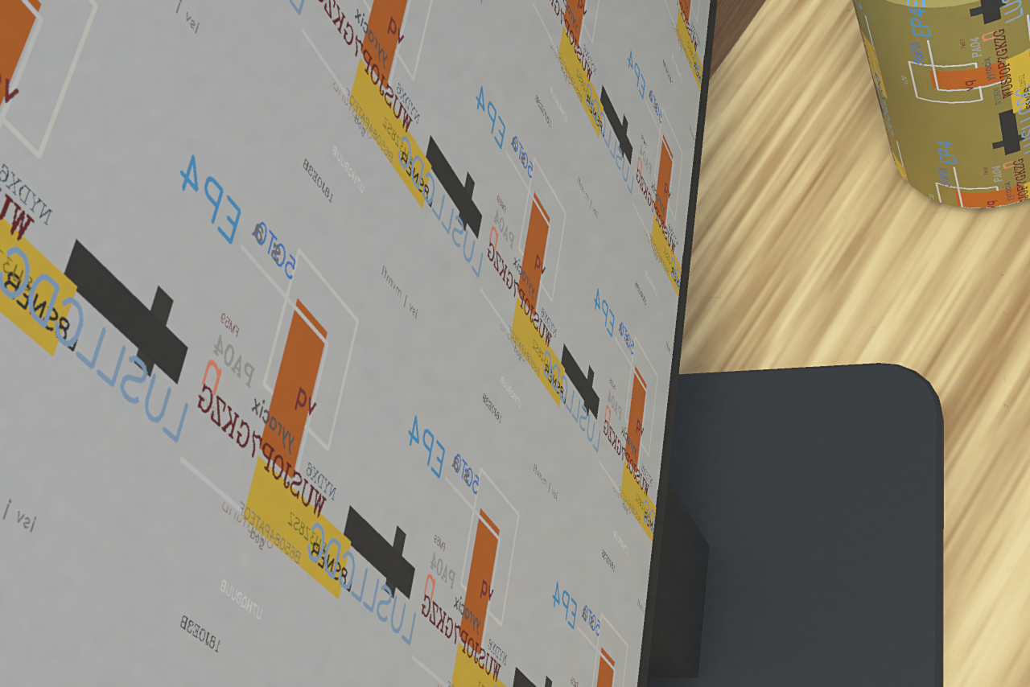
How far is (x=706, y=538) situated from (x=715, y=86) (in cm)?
24.9

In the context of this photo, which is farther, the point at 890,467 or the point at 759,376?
the point at 759,376

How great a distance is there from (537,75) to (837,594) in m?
0.256

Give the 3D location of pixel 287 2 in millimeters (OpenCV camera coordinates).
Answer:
(-45, -68, 300)

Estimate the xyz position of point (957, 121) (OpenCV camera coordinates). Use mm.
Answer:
(177, -89, 601)

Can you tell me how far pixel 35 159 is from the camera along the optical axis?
0.744 ft

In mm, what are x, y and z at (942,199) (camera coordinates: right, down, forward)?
(186, -63, 653)

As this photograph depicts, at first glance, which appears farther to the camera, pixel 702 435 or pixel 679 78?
pixel 702 435

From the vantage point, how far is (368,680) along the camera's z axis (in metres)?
0.313

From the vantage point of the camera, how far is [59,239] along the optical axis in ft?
0.758

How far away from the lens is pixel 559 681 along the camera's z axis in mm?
415

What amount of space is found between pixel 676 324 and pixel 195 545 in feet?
1.025

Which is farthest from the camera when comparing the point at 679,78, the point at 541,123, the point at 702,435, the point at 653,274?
the point at 702,435

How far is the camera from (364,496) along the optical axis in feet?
1.040

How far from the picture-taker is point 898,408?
60.7cm

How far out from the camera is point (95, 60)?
0.242 metres

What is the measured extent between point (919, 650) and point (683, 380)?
0.157 m

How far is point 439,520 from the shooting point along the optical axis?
35.0 cm

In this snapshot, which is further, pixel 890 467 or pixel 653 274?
pixel 890 467

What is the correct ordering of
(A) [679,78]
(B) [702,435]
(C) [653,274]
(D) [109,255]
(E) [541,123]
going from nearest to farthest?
(D) [109,255] → (E) [541,123] → (C) [653,274] → (A) [679,78] → (B) [702,435]

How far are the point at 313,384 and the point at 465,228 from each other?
0.088 m

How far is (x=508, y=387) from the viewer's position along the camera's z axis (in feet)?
1.294

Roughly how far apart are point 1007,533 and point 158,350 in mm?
413
